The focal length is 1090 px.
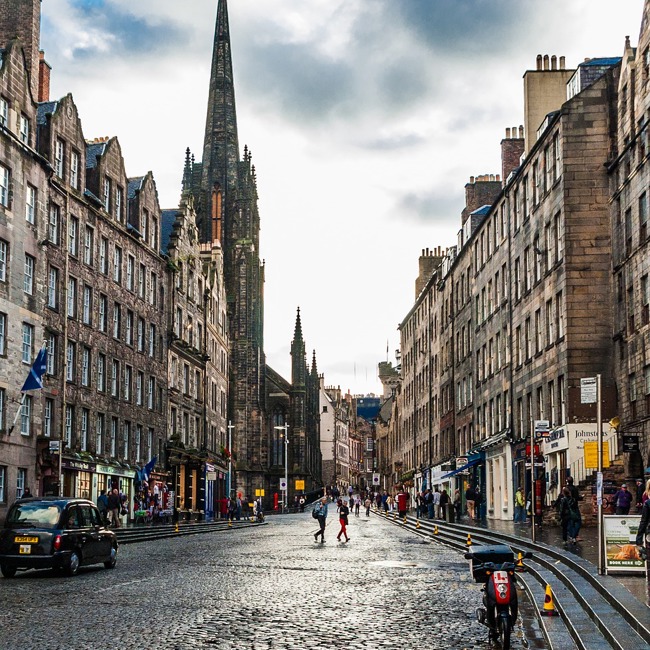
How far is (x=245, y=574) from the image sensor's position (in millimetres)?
22047

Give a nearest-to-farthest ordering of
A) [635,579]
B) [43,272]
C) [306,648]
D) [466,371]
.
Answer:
[306,648]
[635,579]
[43,272]
[466,371]

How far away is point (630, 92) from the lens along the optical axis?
1465 inches

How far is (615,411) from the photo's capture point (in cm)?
3838

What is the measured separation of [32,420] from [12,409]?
6.28 feet

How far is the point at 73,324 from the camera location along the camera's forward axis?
47.0m

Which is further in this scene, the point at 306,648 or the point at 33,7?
the point at 33,7

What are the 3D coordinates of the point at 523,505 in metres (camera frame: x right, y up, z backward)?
(8.15, -7.41, -44.56)

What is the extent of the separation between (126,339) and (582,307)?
2451cm

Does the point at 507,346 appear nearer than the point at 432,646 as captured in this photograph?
No

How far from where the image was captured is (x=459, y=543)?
35.2 m

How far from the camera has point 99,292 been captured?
5053cm

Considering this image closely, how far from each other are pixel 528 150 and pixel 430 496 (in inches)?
876

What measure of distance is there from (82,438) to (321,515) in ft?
46.2

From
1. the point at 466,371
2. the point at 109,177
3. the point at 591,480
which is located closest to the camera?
the point at 591,480

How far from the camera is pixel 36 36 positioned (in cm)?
4631

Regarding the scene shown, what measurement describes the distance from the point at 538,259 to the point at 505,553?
33.2m

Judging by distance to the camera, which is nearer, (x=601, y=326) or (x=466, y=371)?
(x=601, y=326)

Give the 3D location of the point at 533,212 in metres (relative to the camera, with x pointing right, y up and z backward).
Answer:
(8.65, 4.67, -45.06)

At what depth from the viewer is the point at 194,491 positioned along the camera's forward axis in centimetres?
6731

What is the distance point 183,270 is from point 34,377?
95.2ft

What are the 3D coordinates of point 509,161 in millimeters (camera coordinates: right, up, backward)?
(9666, 8565, -56875)

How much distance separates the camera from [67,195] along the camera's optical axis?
1833 inches
